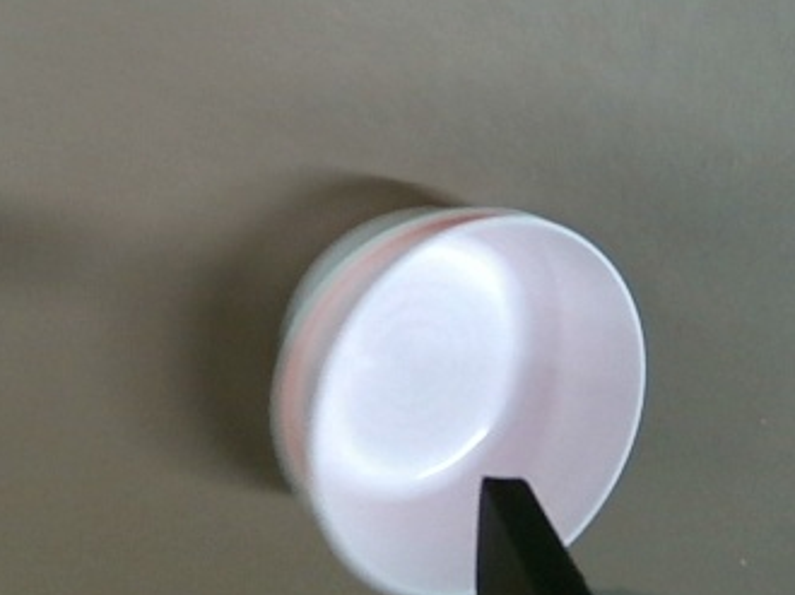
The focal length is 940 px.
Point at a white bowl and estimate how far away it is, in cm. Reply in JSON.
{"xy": [461, 345], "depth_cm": 30.8}
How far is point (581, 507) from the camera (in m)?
0.301
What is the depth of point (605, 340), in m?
0.294
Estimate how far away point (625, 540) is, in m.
0.355
